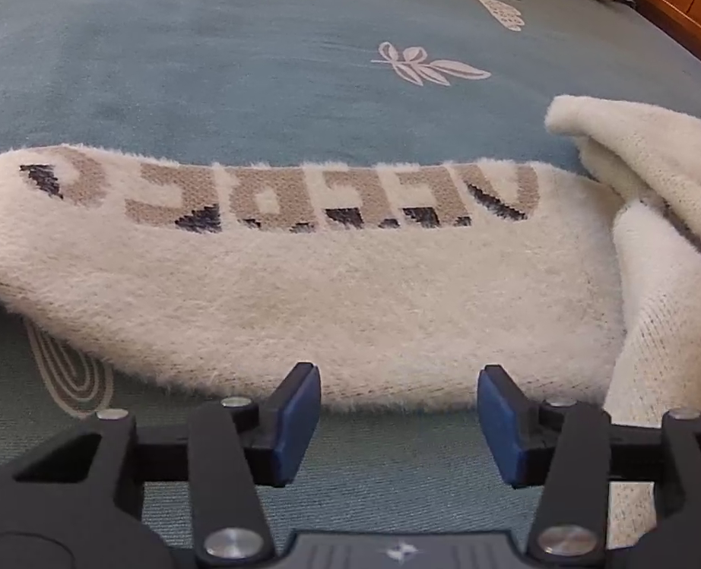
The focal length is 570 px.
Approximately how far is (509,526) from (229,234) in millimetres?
190

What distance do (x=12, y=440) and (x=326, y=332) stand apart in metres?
0.147

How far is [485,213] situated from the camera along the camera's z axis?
33.8 cm

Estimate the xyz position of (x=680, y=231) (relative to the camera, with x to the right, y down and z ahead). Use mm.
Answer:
(190, -28, 286)

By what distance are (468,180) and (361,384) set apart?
0.561 feet

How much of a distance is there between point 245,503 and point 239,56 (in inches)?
16.65

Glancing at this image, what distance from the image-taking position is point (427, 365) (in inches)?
10.13

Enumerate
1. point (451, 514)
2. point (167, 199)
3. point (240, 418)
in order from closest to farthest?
point (240, 418)
point (451, 514)
point (167, 199)

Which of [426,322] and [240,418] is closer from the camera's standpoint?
[240,418]

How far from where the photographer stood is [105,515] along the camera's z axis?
6.5cm

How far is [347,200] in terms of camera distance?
322mm

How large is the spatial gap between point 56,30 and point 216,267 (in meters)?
0.295

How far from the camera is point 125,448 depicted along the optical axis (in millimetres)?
84

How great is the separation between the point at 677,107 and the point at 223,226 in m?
0.654

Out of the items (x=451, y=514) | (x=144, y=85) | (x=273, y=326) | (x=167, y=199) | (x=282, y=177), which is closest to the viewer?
(x=451, y=514)

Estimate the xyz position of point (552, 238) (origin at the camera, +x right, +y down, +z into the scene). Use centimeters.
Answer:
(12.3, -2.7, 33.0)

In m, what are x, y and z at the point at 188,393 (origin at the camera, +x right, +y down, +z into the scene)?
(-0.067, 0.046, 0.226)

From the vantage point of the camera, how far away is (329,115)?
1.317 feet

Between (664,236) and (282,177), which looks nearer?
(664,236)

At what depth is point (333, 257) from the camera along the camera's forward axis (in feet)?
0.949

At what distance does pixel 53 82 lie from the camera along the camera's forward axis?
34.2 centimetres

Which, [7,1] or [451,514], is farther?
[7,1]

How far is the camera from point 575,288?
0.307 metres
